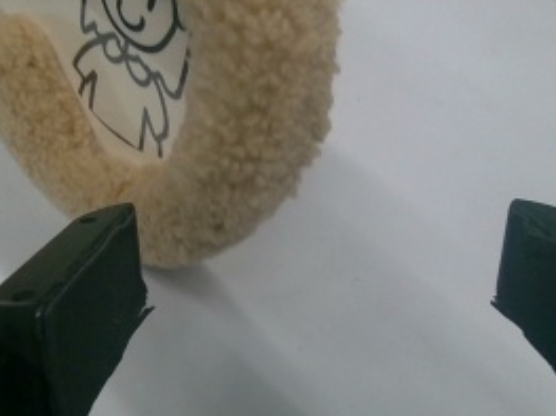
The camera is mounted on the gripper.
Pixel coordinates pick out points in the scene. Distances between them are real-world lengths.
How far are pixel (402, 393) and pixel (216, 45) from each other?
Approximately 12.5 centimetres
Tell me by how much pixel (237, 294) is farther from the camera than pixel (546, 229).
Approximately 7.8 centimetres
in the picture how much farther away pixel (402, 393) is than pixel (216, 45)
Approximately 6.4 centimetres
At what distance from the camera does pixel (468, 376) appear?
Approximately 16.1 centimetres
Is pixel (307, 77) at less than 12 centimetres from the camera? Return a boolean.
True
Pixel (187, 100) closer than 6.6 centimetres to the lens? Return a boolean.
False
